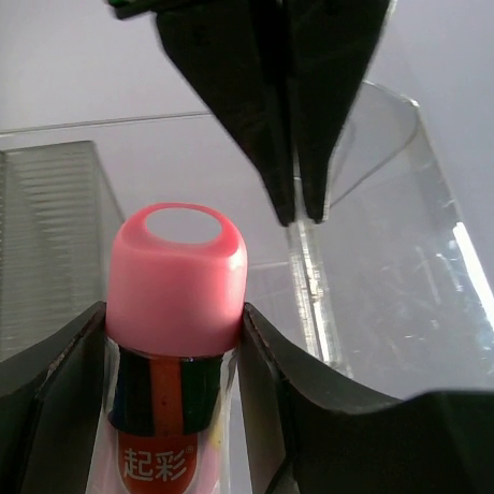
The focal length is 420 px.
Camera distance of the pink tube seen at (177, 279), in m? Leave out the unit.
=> 0.108
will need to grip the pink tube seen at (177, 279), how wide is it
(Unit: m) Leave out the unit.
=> 0.038
